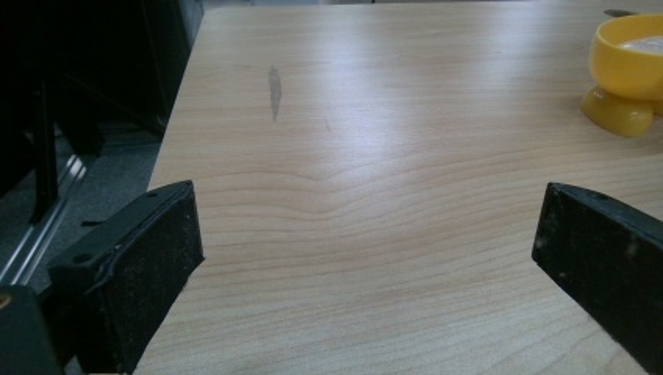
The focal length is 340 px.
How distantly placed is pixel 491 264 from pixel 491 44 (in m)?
0.311

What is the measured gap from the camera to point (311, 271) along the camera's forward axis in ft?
0.560

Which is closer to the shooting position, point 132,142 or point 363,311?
point 363,311

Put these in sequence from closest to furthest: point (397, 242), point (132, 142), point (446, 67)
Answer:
1. point (397, 242)
2. point (446, 67)
3. point (132, 142)

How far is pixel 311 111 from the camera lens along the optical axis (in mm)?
282

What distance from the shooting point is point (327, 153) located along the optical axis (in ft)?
0.790

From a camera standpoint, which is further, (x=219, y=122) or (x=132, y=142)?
(x=132, y=142)

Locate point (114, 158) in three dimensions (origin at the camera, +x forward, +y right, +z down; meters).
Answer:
(1.126, -0.724, -0.098)

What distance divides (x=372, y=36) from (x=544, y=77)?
0.190 m

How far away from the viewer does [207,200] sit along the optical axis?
0.208 metres

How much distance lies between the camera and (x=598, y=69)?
0.244 meters

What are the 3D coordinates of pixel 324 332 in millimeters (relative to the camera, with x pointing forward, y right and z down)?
(148, -3, 63)

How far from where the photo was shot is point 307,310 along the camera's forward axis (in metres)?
0.156

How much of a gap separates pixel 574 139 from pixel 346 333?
0.226m

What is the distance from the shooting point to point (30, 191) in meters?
0.984

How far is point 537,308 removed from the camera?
15.5 centimetres

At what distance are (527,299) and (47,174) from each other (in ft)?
3.638
